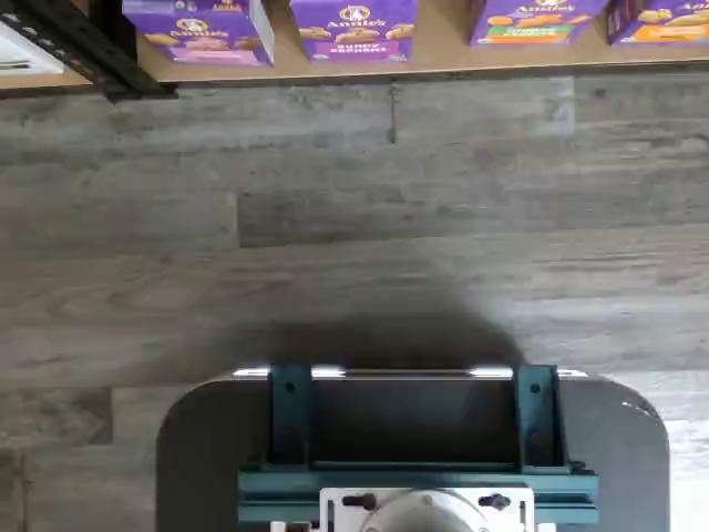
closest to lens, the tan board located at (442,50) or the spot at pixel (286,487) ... the spot at pixel (286,487)
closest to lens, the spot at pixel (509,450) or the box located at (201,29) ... the spot at pixel (509,450)
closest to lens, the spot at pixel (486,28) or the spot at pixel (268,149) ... the spot at pixel (486,28)
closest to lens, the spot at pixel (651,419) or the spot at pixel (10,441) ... the spot at pixel (651,419)
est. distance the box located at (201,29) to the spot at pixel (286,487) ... 51 cm
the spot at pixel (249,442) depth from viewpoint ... 65 cm
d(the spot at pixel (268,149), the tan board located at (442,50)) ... 29 cm
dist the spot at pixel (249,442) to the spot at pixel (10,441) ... 55 cm
